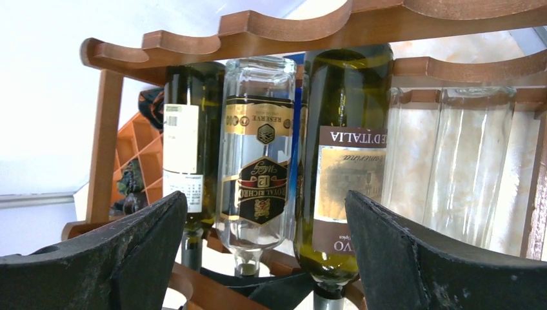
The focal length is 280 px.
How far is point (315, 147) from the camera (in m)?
0.218
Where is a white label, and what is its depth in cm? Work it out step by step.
Position in the image: (187, 183)
Edges: (163, 190), (203, 193)
Size in pixels = √((203 − 163)² + (193 − 190)²) = 40 px
True size ≈ 5.0 cm
Depth = focal length × true size ÷ size in pixels = 280 × 5.0 ÷ 40 = 35.0 cm
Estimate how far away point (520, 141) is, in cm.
29.8
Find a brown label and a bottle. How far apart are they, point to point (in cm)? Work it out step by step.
Brown label: pixel (258, 115), depth ≈ 26.2 cm
Bottle: pixel (348, 72), depth ≈ 20.5 cm
Gap in the image plane ≈ 7.3 cm
Depth gap = 26.2 − 20.5 = 5.7 cm
Straight-line distance = √(gap in the image plane² + depth gap²) = √(7.3² + 5.7²) = 9.3 cm
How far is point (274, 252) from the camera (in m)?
0.311
